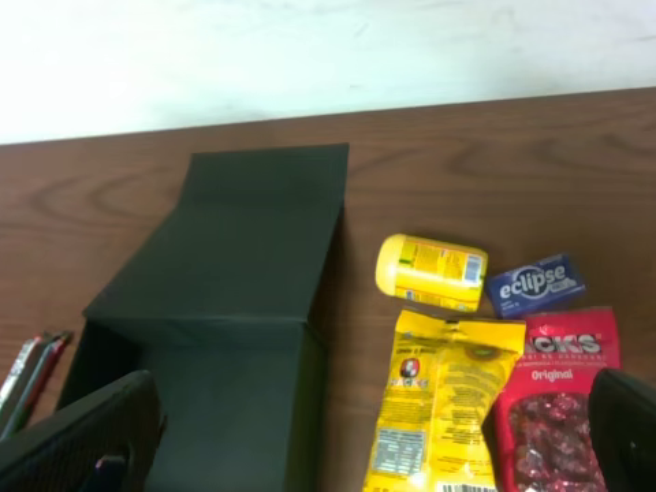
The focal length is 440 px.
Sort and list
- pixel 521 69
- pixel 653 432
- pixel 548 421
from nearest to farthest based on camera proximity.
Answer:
pixel 653 432 → pixel 548 421 → pixel 521 69

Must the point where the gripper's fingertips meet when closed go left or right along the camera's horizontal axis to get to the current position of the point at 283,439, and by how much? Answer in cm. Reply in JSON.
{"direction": "left", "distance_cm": 4.5}

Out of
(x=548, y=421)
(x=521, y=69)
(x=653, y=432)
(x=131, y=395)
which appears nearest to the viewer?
(x=653, y=432)

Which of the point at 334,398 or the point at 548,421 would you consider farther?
the point at 334,398

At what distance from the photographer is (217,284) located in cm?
40.1

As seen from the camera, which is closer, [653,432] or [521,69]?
[653,432]

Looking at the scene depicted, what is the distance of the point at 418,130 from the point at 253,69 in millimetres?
207

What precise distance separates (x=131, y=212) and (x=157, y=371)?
206 millimetres

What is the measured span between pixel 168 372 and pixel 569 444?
0.352m

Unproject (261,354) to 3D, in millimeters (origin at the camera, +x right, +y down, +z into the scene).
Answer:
(-61, 101, 421)

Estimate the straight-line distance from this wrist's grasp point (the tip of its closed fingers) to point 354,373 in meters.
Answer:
0.316

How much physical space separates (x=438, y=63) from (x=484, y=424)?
38.3 centimetres

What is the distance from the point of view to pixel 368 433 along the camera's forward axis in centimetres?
37.3

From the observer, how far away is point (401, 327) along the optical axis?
0.404 metres

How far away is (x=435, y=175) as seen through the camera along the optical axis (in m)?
0.475

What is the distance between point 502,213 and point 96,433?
0.422 m

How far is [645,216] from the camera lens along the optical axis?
40.0 centimetres

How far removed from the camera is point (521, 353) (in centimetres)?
34.0

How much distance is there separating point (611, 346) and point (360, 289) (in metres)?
0.224

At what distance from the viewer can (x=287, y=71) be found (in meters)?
0.526

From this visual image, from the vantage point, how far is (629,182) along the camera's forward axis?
0.420 metres

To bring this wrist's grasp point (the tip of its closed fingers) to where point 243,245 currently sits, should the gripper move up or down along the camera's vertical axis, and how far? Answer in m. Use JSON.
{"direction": "up", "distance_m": 0.035}

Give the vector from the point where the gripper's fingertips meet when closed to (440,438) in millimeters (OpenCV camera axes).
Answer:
(74, 106, 223)

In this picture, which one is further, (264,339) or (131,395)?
(264,339)

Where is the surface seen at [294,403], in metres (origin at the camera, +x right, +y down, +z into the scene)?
(-0.023, 0.114, 0.323)

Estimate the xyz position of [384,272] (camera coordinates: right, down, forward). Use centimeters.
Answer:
(5.0, 2.3, 38.5)

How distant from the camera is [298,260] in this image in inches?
16.10
